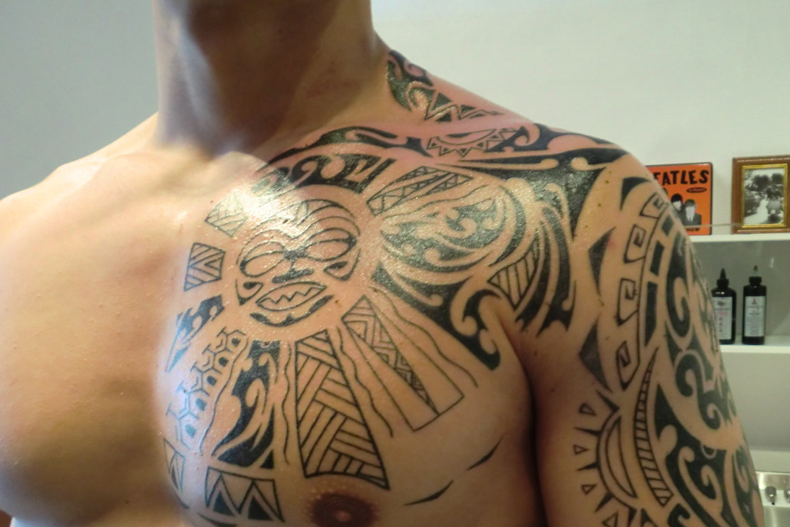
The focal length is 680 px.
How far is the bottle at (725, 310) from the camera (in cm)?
172.5
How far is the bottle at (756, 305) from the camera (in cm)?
170.0
